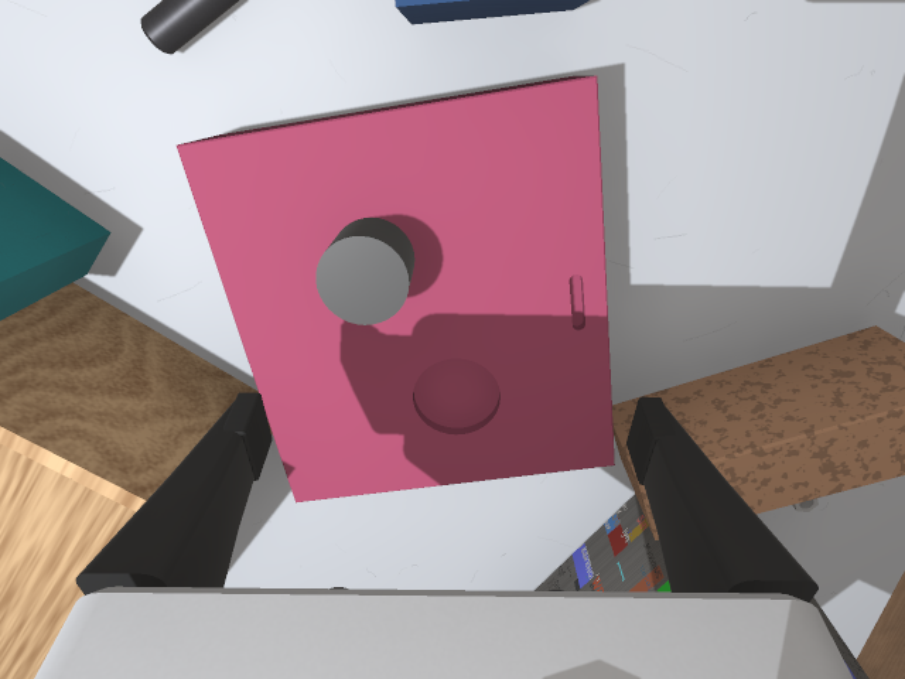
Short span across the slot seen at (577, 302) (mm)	4
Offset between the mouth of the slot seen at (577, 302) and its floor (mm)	4
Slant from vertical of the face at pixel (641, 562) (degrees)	0
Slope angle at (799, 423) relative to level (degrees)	90
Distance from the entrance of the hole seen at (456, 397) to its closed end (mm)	4
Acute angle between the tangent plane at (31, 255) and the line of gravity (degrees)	0
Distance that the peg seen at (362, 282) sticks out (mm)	23
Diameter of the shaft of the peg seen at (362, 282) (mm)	26
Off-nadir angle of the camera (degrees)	25
